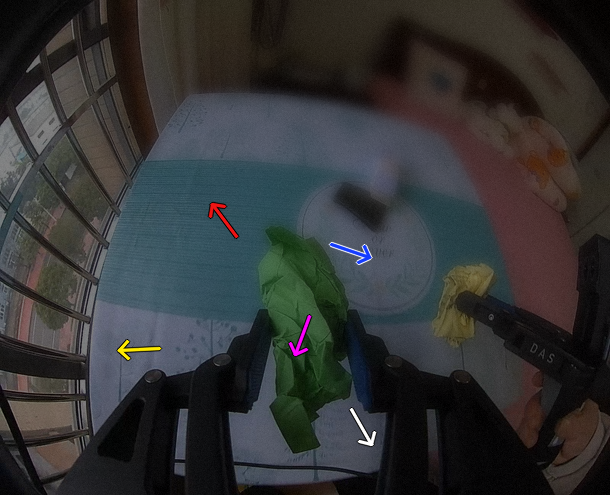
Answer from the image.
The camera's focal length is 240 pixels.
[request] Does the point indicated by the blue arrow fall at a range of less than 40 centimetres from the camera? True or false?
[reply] true
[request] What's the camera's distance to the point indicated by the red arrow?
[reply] approximately 28.2 centimetres
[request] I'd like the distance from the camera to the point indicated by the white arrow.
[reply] approximately 19.1 centimetres
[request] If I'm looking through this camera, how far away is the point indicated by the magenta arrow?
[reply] approximately 9.6 centimetres
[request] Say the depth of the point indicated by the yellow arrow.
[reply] approximately 18.5 centimetres
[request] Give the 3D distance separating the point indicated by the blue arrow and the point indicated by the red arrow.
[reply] approximately 21.3 centimetres
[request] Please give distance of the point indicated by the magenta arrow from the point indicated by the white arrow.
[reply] approximately 20.5 centimetres
